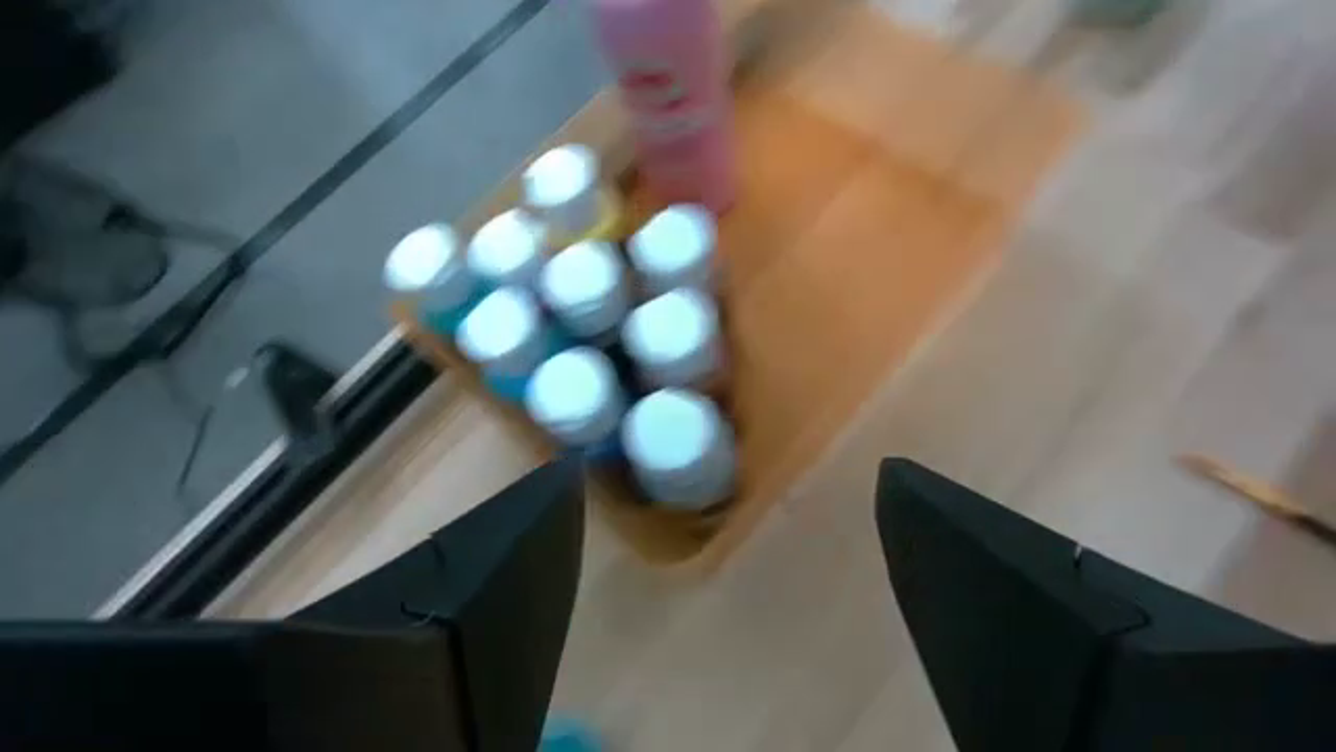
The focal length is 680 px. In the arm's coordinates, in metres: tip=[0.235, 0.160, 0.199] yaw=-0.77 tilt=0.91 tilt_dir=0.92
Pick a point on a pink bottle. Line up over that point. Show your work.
Pink bottle: at (660, 34)
Spot straight below the gripper: (775, 674)
Error right in the picture ~ -0.020 m
Error up in the picture ~ 0.202 m
Picture right, in the arm's axes = (cos(yaw), sin(yaw)) = (cos(-0.77), sin(-0.77)) = (0.718, -0.696)
Picture up, in the arm's axes = (-sin(yaw), cos(yaw)) = (0.696, 0.718)
Move = error right * picture right + error up * picture up = -0.020 * (0.718, -0.696) + 0.202 * (0.696, 0.718) = (0.126, 0.159) m
Target = tip + move = (0.235, 0.160) + (0.126, 0.159) = (0.361, 0.319) m
Length of the move = sqrt(0.126**2 + 0.159**2) = 0.203 m
Lined up before moving (within 0.02 m)? 0.203 >= 0.02, so no
